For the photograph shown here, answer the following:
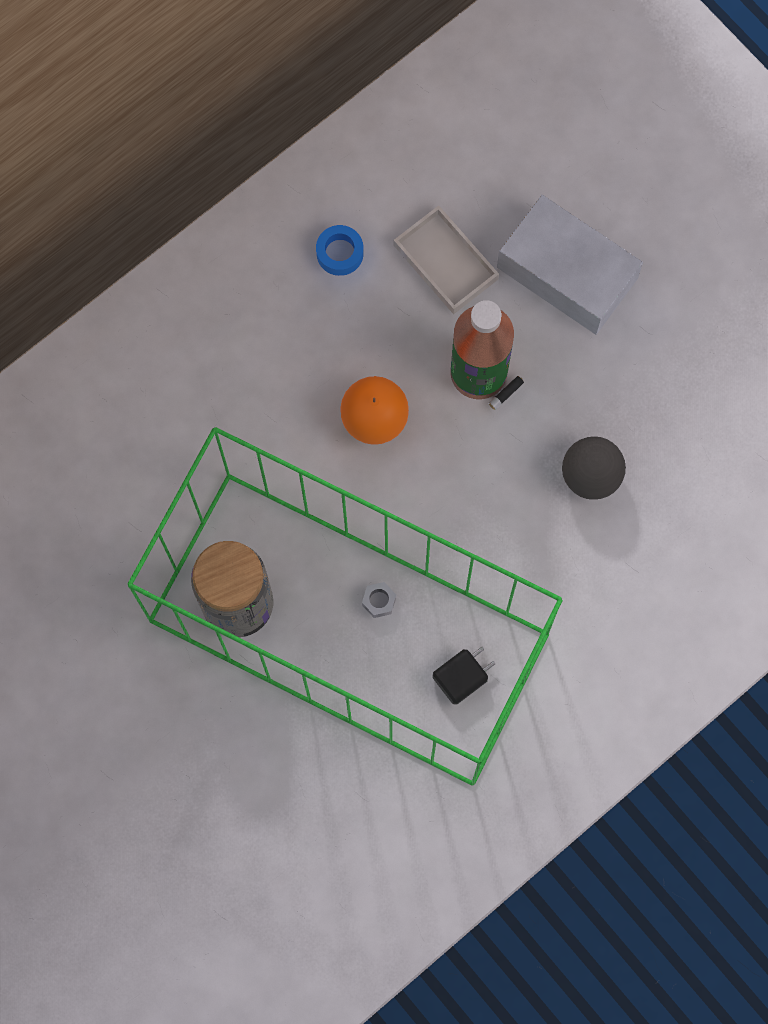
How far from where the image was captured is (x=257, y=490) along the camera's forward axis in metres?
2.25

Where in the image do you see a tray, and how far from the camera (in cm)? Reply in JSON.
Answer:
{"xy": [446, 259], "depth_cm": 231.8}

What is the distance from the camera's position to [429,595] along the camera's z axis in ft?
7.33

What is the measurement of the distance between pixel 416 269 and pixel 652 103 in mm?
330

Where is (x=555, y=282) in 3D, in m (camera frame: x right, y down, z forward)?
(0.183, -0.245, 2.259)

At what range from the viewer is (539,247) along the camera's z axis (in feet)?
7.44

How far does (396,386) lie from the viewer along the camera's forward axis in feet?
7.33

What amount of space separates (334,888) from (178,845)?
0.545ft

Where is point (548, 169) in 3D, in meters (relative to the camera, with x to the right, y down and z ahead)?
(0.182, -0.379, 2.346)

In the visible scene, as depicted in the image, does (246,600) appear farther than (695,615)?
No

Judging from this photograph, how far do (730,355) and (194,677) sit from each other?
672 mm

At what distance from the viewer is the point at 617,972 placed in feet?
9.35

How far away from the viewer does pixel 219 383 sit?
7.511 ft

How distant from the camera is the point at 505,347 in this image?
2152 millimetres

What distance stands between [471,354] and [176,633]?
0.42 metres

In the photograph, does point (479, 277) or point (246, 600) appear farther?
point (479, 277)

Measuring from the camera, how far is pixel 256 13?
7.761 feet
